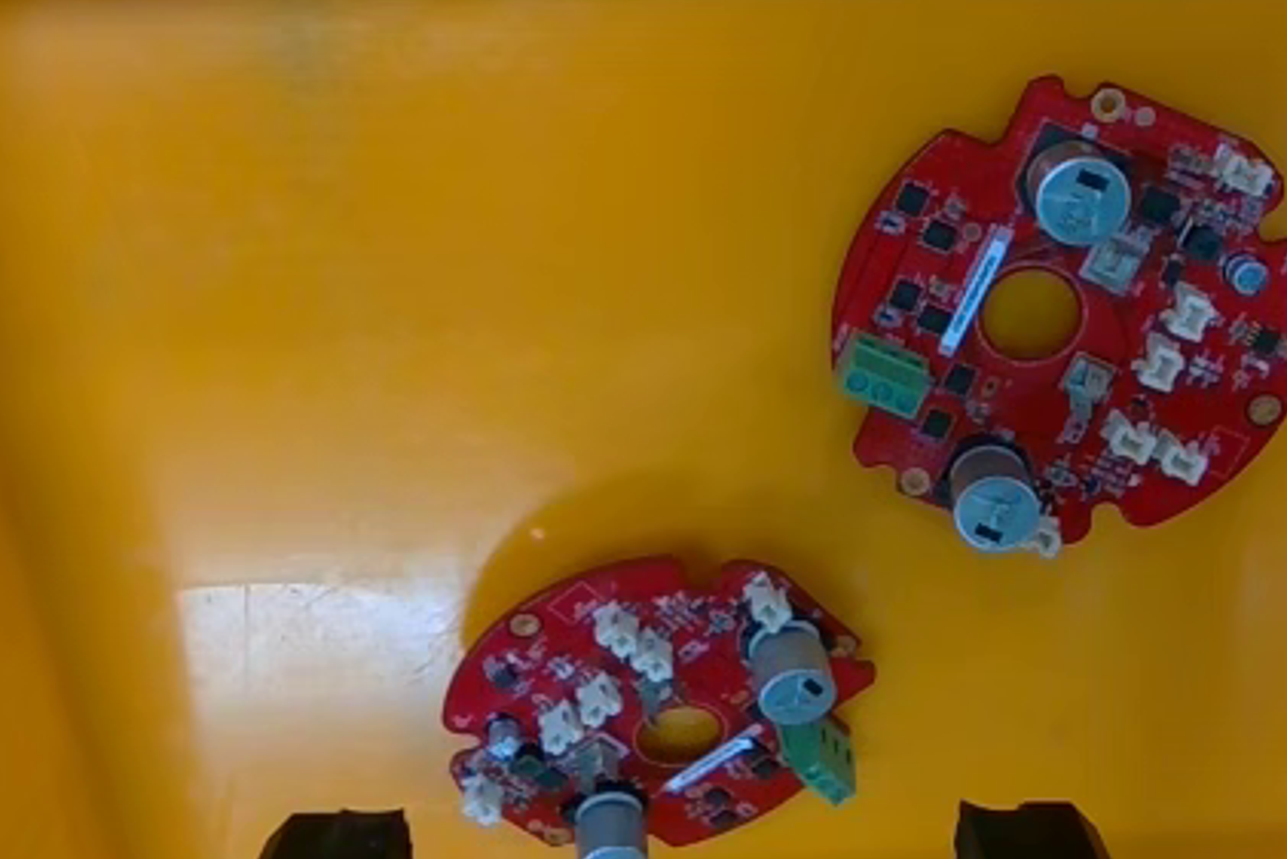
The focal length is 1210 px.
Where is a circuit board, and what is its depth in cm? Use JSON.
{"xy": [1187, 346], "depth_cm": 22.9}
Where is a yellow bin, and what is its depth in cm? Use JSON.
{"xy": [438, 41], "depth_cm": 21.7}
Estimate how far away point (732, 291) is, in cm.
23.7
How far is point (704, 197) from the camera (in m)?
0.229
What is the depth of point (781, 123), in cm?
22.4
